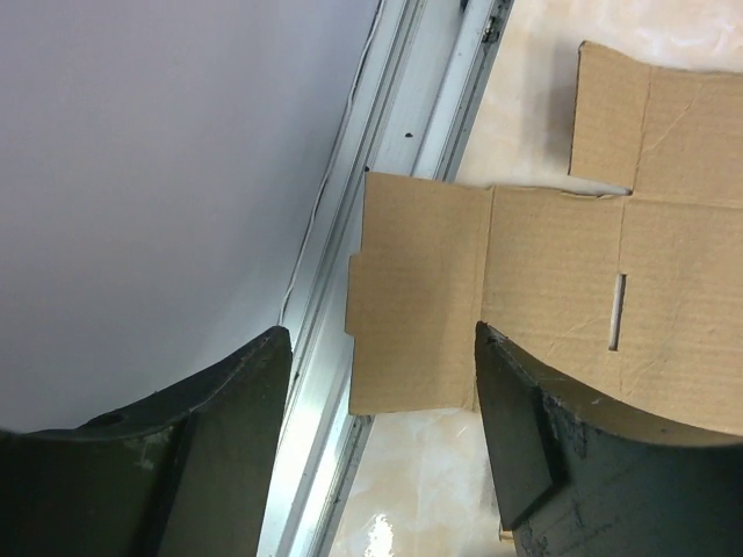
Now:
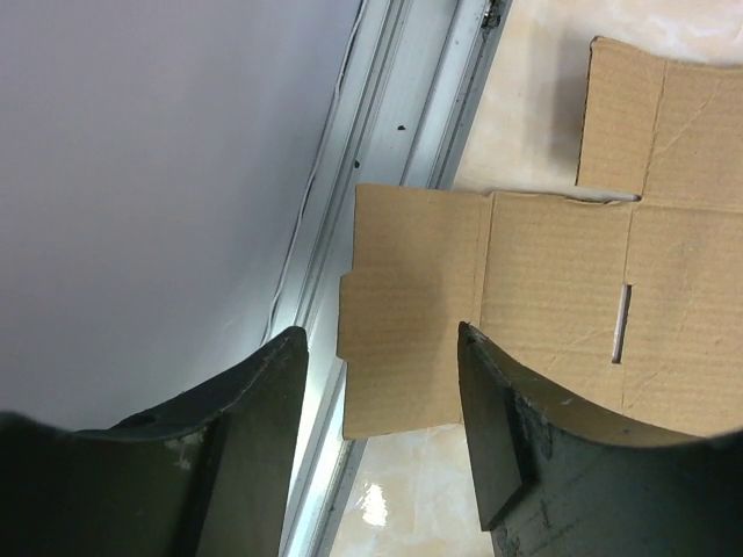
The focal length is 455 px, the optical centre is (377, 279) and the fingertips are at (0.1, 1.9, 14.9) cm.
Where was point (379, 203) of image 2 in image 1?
[386, 190]
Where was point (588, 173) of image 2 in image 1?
[579, 164]
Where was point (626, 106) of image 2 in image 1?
[614, 105]
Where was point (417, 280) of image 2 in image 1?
[422, 264]
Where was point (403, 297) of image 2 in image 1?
[408, 280]
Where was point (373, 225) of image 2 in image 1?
[381, 210]
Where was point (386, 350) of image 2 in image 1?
[391, 330]
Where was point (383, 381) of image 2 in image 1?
[388, 360]
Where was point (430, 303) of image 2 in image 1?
[433, 287]
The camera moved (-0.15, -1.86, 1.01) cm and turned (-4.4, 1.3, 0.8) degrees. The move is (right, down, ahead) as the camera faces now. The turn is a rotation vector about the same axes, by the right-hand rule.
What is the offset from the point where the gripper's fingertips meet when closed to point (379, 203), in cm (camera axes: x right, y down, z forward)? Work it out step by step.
In image 1: (386, 190)
Lens distortion: small
Without the rotation = (386, 190) rotated by (4.4, -1.3, -0.8) degrees = (374, 153)
Shift in y = 153 − 203 = -50 px
Pixels from centre = 153 − 279 = -126 px
Depth = (focal length × move down − pixels from centre × move ahead) / shift = (455 × (-1.86) − (-126) × 1.01) / (-50) = (-846.3 − (-127.26)) / (-50) = -719.04 / (-50) = 14.4 cm
Right of the camera = (x − centre x) × depth / focal length = (379 − 377) × 14.4 / 455 = 0.1 cm
Down from the camera = (y − centre y) × depth / focal length = (203 − 279) × 14.4 / 455 = -2.4 cm
From the fingertips = (right, down, depth) − fingertips = (0.1, -2.4, 14.4) − (0.1, 1.9, 14.9) = (0.0, -4.3, -0.5) cm
Between the fingers? no
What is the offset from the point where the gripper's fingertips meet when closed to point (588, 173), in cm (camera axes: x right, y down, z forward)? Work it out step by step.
In image 1: (579, 164)
Lens distortion: small
Without the rotation = (579, 164) rotated by (4.4, -1.3, -0.8) degrees = (569, 125)
Shift in y = 125 − 173 = -48 px
Pixels from centre = 125 − 279 = -154 px
Depth = (focal length × move down − pixels from centre × move ahead) / shift = (455 × (-1.86) − (-154) × 1.01) / (-48) = (-846.3 − (-155.54)) / (-48) = -690.76 / (-48) = 14.4 cm
Right of the camera = (x − centre x) × depth / focal length = (588 − 377) × 14.4 / 455 = 6.7 cm
Down from the camera = (y − centre y) × depth / focal length = (173 − 279) × 14.4 / 455 = -3.4 cm
From the fingertips = (right, down, depth) − fingertips = (6.7, -3.4, 14.4) − (0.1, 1.9, 14.9) = (6.6, -5.3, -0.5) cm
Between the fingers? no
